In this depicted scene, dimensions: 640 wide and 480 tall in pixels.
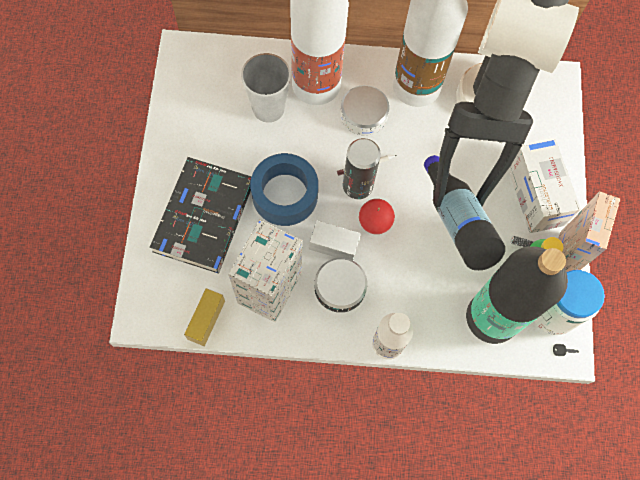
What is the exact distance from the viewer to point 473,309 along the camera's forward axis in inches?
46.00

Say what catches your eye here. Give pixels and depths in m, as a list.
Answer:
- can (364, 110): 1.301 m
- box (267, 270): 1.061 m

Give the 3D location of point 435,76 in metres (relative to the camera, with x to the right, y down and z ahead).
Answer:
(0.193, -0.274, 1.253)

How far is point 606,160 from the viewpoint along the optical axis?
215.6cm

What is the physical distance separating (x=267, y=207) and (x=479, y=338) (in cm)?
40.3

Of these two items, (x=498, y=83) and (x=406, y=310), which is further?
(x=406, y=310)

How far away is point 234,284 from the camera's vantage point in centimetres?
109.9

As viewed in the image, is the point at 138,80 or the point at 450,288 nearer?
the point at 450,288

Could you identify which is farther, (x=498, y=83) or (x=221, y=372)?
(x=221, y=372)

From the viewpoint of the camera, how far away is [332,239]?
121.7cm

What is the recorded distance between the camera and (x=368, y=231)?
1.237m

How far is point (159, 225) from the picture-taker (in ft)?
4.042

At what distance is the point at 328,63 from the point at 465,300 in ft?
1.469

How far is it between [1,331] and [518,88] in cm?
152.5

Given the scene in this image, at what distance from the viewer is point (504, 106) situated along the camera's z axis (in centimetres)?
98.8

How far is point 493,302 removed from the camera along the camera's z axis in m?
1.061

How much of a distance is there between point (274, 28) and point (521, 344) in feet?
2.665

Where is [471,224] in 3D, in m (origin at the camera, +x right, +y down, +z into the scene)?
(0.211, -0.022, 1.041)
